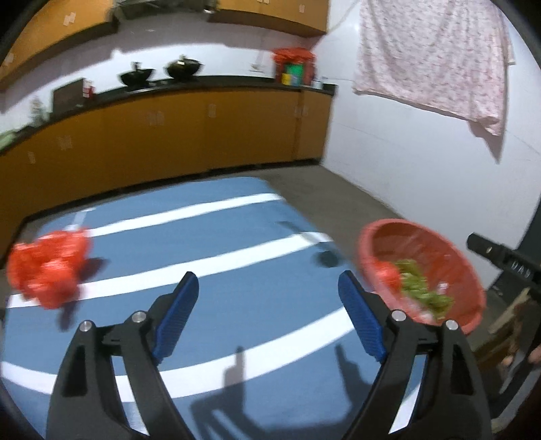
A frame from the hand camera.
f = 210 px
Which one is less deep in the scene, pixel x=407, y=191 or pixel x=208, y=361? Answer in a sentence.
Answer:
Looking at pixel x=407, y=191 and pixel x=208, y=361, the camera sits closer to pixel x=208, y=361.
Is it the case that pixel x=107, y=182 is closer to the camera than pixel x=365, y=109? Reply YES or NO.
Answer:
YES
Pixel x=367, y=287 further away than pixel x=250, y=154? Reply YES or NO.
Answer:
NO
i need the depth for pixel x=295, y=222
Answer in a sentence.
Answer:
From where the picture was taken, pixel x=295, y=222 is about 32.5 cm away.
How long would a straight line from pixel x=367, y=287 to pixel x=295, y=222 be? Answer in a sentence.
Answer:
The estimated distance from pixel x=295, y=222 to pixel x=367, y=287 is 14.8 cm.
Judging from the image, how far is pixel x=208, y=361 from pixel x=107, y=182? Answer in a sentence.
Answer:
The vector from pixel x=208, y=361 to pixel x=107, y=182 has a length of 160.2 cm.
